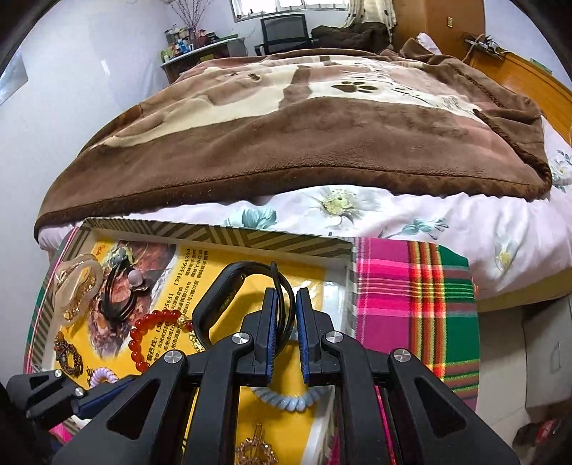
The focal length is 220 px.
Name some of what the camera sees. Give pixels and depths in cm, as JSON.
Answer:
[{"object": "black wristband", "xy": [229, 293], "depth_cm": 12.8}, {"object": "brown blanket", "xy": [286, 143], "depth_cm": 34.9}, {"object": "plaid cloth", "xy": [415, 297], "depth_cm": 13.4}]

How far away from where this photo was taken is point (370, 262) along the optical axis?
15.6cm

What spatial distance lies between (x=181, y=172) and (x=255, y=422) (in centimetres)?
37.1

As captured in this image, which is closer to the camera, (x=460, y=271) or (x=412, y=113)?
(x=460, y=271)

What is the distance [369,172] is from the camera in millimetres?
283

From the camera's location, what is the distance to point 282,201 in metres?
0.277

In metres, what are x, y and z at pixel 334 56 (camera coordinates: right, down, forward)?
(0.291, -1.057, 0.915)

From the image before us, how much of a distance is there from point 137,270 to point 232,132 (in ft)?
1.102

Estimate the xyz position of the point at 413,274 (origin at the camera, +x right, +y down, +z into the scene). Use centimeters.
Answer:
(9.7, 2.6, 14.4)

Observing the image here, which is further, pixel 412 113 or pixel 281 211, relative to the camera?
pixel 412 113

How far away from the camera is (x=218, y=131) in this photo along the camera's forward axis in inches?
16.49

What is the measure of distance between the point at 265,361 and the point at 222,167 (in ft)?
1.049

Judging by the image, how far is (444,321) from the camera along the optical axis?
119mm

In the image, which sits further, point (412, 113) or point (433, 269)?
point (412, 113)

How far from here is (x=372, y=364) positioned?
6.7cm

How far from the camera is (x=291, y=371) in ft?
0.387

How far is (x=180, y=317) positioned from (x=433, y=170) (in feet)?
1.271

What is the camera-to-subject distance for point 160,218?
0.292 meters
